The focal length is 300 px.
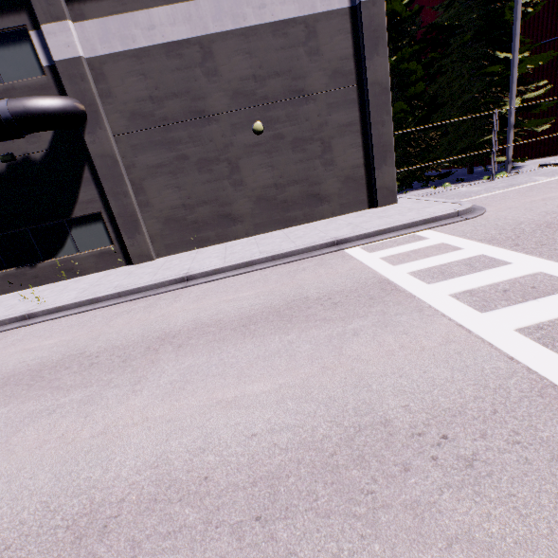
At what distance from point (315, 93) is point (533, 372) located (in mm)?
12129

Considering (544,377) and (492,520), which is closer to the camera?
(492,520)

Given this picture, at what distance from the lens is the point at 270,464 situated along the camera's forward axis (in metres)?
3.11

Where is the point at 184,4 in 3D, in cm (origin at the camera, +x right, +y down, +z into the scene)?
(-331, -956, 1068)

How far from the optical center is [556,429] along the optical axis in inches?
114

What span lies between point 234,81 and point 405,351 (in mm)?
11724

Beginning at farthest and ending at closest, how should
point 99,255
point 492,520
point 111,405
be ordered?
1. point 99,255
2. point 111,405
3. point 492,520

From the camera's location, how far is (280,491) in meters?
2.83

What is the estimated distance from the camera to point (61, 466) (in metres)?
3.62

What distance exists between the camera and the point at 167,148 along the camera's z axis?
11949mm

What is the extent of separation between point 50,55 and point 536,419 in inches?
623

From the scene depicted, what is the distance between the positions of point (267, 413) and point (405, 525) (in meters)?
1.82

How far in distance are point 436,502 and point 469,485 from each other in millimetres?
338

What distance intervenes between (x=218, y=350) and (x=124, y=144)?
33.5 ft

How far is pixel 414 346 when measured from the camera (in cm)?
447

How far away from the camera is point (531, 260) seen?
6366 mm

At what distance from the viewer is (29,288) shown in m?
12.8

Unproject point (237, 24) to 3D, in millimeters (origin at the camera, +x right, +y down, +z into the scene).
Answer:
(-1518, -9183, 11093)

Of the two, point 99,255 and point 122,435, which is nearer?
point 122,435

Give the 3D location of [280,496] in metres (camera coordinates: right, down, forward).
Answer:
(0.01, 2.03, 2.78)

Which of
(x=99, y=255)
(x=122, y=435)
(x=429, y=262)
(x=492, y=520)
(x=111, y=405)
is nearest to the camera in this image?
(x=492, y=520)

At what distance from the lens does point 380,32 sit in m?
11.7

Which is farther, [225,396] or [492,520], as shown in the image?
[225,396]
